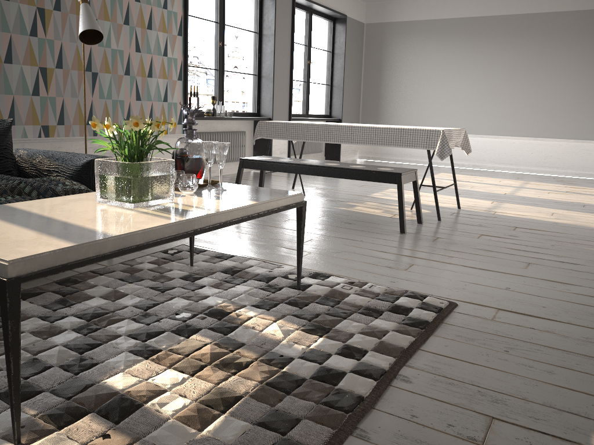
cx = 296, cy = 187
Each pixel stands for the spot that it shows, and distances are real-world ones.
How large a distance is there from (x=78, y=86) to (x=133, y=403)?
3844 mm

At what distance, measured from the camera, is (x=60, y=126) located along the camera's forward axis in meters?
4.56

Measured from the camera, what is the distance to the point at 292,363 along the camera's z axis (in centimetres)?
178

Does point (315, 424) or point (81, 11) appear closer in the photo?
point (315, 424)

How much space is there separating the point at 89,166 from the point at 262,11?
4.99 m

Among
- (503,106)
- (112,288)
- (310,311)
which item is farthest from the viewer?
(503,106)

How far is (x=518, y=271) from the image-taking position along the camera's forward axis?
9.93 feet

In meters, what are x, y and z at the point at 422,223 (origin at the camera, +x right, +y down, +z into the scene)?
(1.04, 0.30, 4.26)

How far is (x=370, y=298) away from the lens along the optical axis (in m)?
2.43

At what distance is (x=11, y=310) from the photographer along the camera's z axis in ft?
4.09

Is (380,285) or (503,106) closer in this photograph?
(380,285)

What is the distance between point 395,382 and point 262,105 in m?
6.08

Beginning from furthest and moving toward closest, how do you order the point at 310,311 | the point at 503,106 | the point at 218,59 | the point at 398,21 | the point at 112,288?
the point at 398,21, the point at 503,106, the point at 218,59, the point at 112,288, the point at 310,311

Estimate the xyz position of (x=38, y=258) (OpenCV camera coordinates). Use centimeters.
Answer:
(-66, 18, 130)

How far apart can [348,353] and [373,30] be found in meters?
8.83

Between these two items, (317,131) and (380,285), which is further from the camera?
(317,131)

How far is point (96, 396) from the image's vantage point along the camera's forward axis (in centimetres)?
153

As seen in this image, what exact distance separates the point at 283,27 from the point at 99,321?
615cm

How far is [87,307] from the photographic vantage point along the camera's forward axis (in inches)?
87.1

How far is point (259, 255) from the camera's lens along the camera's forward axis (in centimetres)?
316

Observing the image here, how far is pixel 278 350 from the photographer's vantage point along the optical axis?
1.89 m

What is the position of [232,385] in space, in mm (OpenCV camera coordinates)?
(-203, 625, 1623)

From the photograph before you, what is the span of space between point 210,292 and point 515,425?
1.44m
